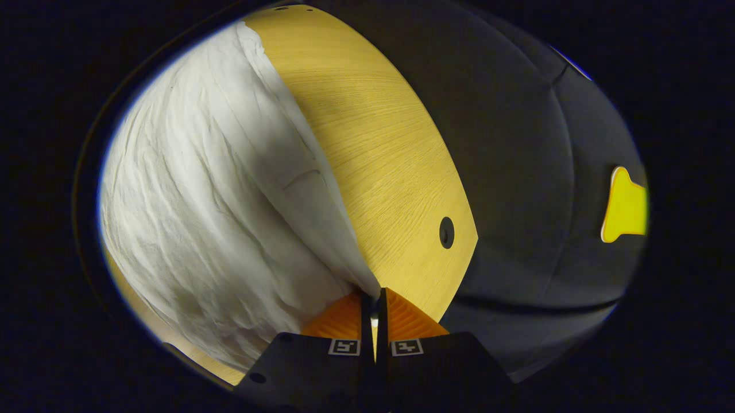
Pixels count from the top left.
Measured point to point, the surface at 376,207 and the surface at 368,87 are 7 inches apart.
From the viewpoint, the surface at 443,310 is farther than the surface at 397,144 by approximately 2 inches.
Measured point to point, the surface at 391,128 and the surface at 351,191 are 5 inches apart.
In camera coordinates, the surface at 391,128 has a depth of 8 inches.
